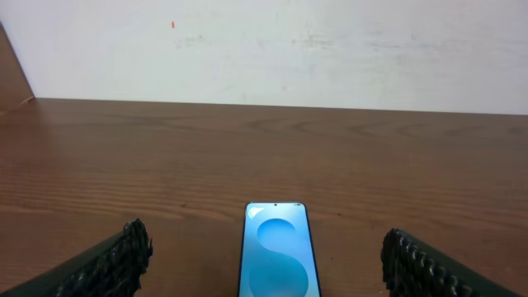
In the wrist view, how should the gripper be shifted to sit in line with the phone at (x=277, y=275)?
Answer:
Right 1.2 centimetres; down 15.2 centimetres.
Advance the TCP 20 centimetres along its approach direction: would it remain short of the phone at (x=277, y=275)? Yes or no?
Answer:
No.
